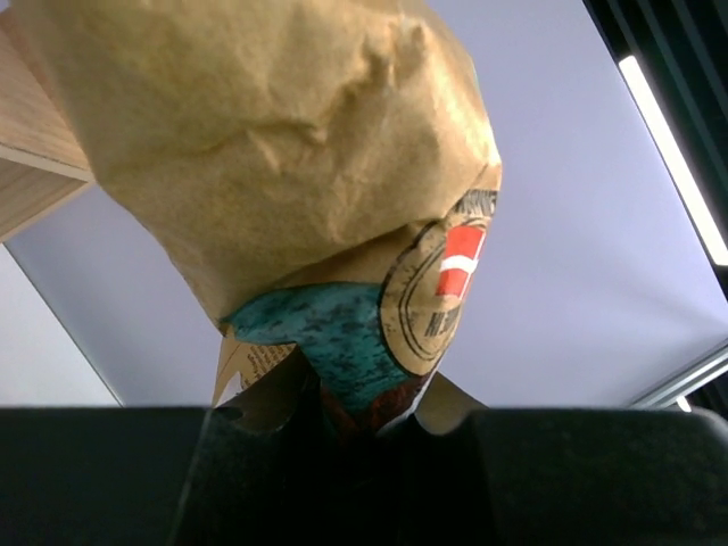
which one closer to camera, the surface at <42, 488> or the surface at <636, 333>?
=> surface at <42, 488>
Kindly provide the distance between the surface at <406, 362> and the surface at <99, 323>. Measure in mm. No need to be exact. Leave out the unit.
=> 766
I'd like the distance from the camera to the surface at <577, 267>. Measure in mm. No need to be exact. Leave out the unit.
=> 751
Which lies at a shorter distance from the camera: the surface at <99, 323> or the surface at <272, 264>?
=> surface at <272, 264>
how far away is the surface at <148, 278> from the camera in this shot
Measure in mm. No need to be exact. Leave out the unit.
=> 705
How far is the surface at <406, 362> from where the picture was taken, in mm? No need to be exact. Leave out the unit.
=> 79
